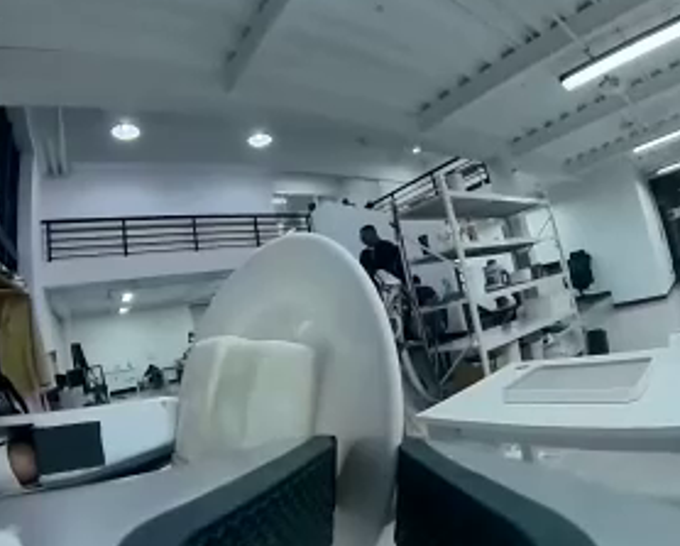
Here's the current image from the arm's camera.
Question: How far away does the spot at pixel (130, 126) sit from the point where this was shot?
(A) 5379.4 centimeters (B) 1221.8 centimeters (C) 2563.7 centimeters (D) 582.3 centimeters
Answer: D

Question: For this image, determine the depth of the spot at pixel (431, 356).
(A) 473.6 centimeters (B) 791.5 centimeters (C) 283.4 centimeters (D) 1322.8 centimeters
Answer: C

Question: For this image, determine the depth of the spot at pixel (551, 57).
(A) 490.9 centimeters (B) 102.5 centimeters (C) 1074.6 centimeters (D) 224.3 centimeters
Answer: D

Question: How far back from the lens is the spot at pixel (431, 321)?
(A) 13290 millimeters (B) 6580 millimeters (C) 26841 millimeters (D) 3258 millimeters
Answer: D

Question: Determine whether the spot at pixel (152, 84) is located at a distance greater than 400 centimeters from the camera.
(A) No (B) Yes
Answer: A

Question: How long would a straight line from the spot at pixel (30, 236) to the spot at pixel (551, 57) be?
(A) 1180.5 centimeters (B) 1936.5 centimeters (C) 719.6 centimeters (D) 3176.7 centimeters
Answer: C

